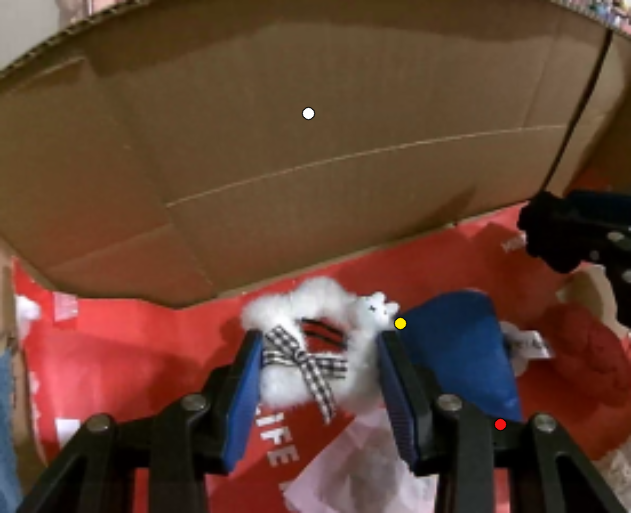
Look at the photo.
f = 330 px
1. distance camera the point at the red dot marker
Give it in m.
0.067
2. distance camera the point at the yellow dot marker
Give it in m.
0.145
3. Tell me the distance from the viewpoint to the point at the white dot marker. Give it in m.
0.094
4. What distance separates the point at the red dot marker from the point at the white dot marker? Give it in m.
0.104
